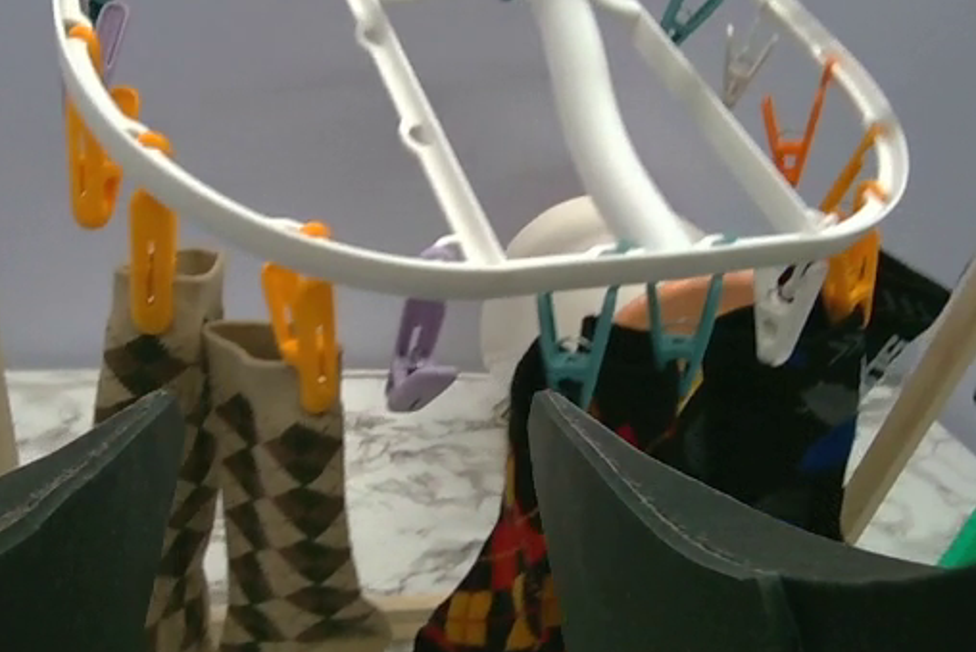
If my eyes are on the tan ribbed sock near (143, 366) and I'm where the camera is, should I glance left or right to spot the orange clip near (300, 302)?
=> right
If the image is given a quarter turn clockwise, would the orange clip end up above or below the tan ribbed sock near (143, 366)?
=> below
